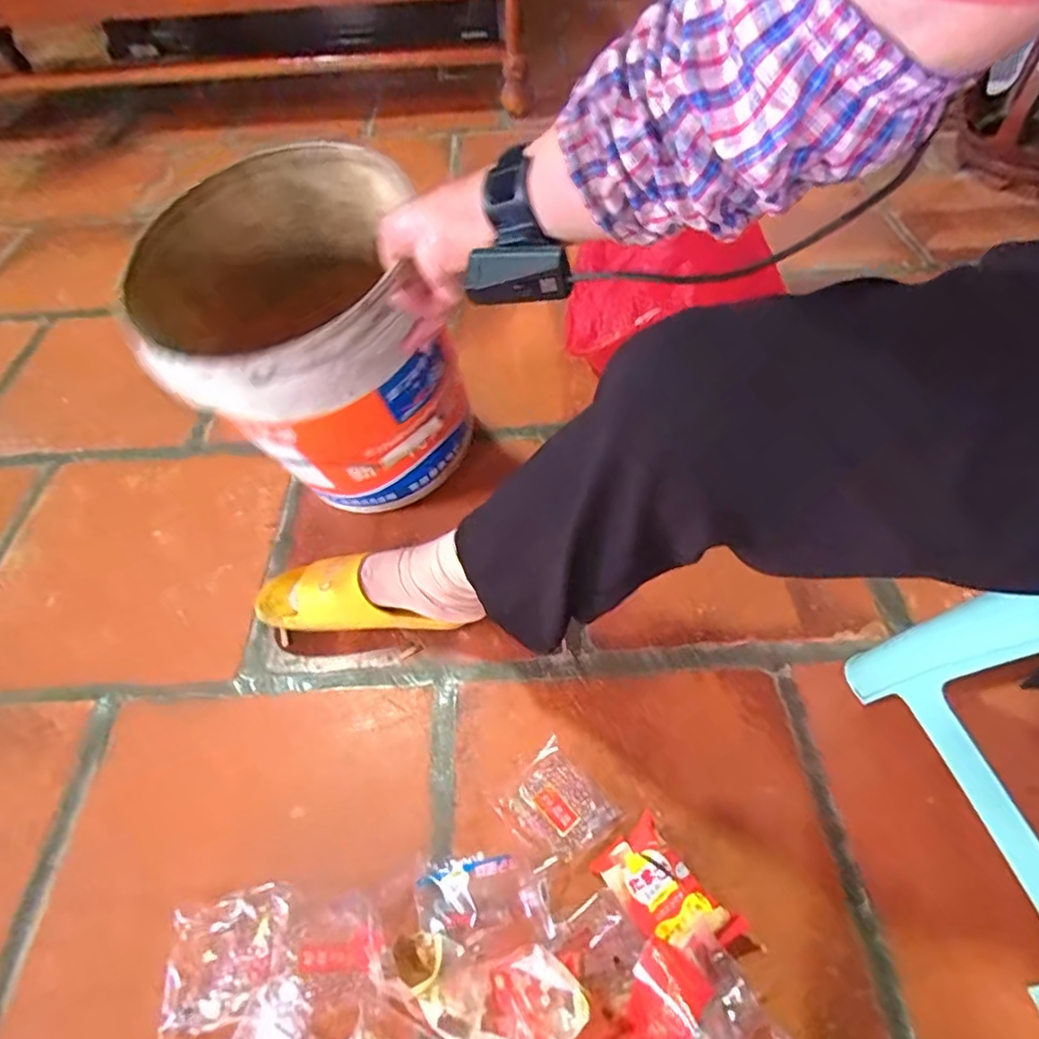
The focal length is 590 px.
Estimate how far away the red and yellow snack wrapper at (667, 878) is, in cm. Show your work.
Opposite edges: (629, 832), (730, 945)
Physical size ~ 12.2 cm
Size in the image = sqrt((730 - 629)**2 + (945 - 832)**2) = 152 px
Distance = focal length * physical size / size in the image = 590 * 12.2 / 152 = 47.4 cm
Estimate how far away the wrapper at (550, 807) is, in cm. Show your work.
Opposite edges: (529, 762), (600, 842)
Physical size ~ 9.7 cm
Size in the image = sqrt((600 - 529)**2 + (842 - 762)**2) = 107 px
Distance = focal length * physical size / size in the image = 590 * 9.7 / 107 = 53.5 cm
